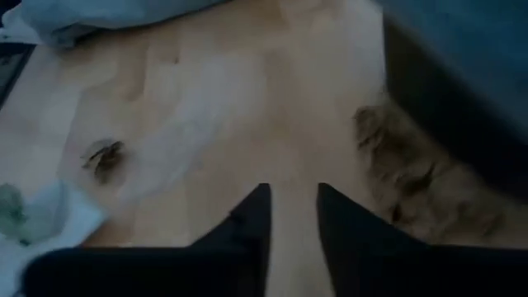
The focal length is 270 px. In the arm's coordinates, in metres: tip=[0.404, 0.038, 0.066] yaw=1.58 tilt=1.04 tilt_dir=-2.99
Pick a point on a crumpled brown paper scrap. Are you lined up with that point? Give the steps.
Crumpled brown paper scrap: pixel (404, 166)
Going straight down, the gripper lands at: (311, 247)
Error right in the image ≈ 0.065 m
Error up in the image ≈ 0.046 m
Image right, in the arm's axes = (cos(yaw), sin(yaw)) = (cos(1.58), sin(1.58)) = (-0.009, 1.000)
Image up, in the arm's axes = (-sin(yaw), cos(yaw)) = (-1.000, -0.009)
Move = error right · image right + error up · image up = 0.065 · (-0.009, 1.000) + 0.046 · (-1.000, -0.009) = (-0.047, 0.065) m
Goal = tip + move = (0.404, 0.038) + (-0.047, 0.065) = (0.357, 0.103) m
Length of the move = √((-0.047)² + 0.065²) = 0.080 m
Lined up (within 0.02 m)? 0.080 ≥ 0.02, so no
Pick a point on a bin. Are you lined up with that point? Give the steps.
Bin: pixel (462, 116)
Going straight down, the gripper lands at: (311, 247)
Error right in the image ≈ 0.090 m
Error up in the image ≈ 0.049 m
Image right, in the arm's axes = (cos(yaw), sin(yaw)) = (cos(1.58), sin(1.58)) = (-0.009, 1.000)
Image up, in the arm's axes = (-sin(yaw), cos(yaw)) = (-1.000, -0.009)
Move = error right · image right + error up · image up = 0.090 · (-0.009, 1.000) + 0.049 · (-1.000, -0.009) = (-0.050, 0.090) m
Goal = tip + move = (0.404, 0.038) + (-0.050, 0.090) = (0.354, 0.128) m
Length of the move = √((-0.050)² + 0.090²) = 0.103 m
Lined up (within 0.02 m)? 0.103 ≥ 0.02, so no
